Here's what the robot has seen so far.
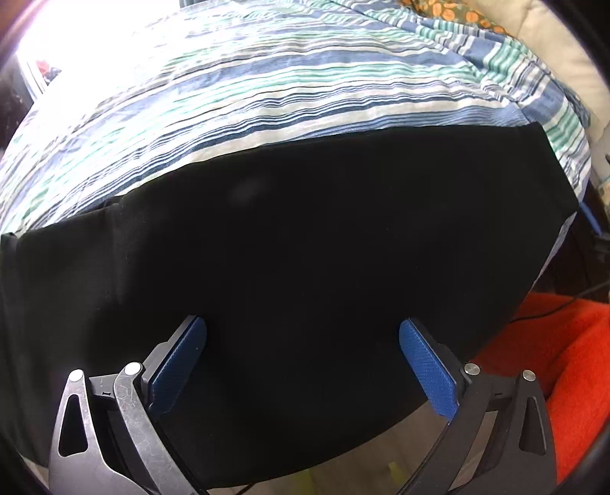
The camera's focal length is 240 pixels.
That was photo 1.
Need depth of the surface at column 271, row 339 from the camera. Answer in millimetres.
107
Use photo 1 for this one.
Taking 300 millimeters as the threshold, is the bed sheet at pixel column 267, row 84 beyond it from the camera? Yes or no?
No.
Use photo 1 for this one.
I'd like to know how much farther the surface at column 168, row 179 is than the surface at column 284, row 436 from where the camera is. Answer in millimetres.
37
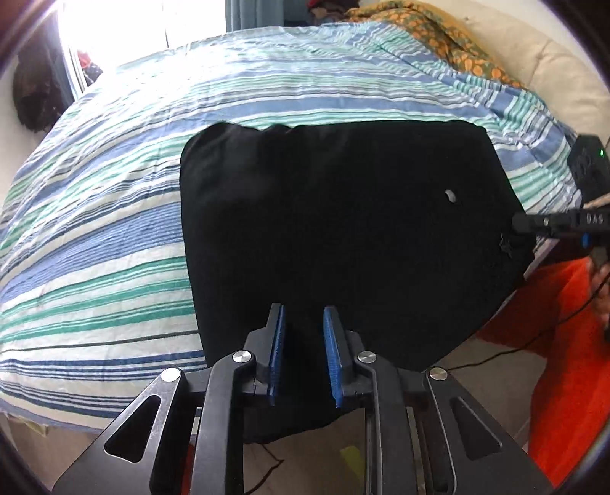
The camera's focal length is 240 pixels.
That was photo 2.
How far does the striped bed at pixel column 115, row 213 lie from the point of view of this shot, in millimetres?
190
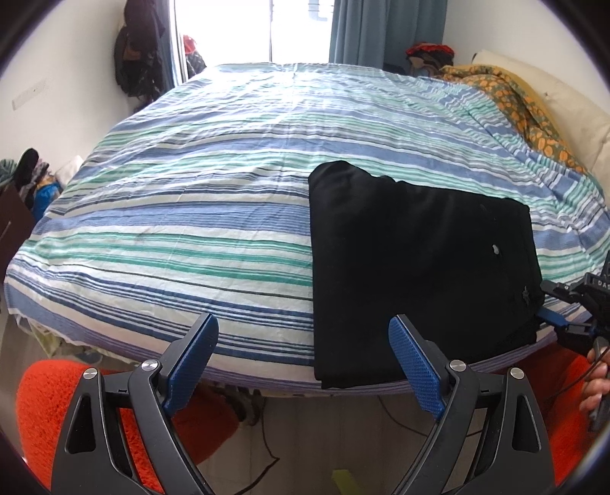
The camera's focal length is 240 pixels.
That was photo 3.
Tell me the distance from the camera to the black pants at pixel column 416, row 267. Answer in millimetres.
201
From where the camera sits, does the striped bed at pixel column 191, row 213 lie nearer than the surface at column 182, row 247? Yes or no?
No.
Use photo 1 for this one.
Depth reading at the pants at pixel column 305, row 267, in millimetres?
120
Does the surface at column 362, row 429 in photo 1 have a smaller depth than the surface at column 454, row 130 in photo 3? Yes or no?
Yes.
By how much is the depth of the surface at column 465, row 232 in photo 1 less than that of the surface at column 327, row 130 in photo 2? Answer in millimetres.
51
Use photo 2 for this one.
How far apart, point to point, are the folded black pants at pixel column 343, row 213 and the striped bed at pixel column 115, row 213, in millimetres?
230
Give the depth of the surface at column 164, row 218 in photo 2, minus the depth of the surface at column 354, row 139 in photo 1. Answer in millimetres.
35
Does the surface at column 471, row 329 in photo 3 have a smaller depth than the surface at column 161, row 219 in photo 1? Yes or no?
No.
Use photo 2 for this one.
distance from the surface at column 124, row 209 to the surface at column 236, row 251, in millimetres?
159
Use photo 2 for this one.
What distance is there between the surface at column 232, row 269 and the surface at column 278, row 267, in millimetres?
28
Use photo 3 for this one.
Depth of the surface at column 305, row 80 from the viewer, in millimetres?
849
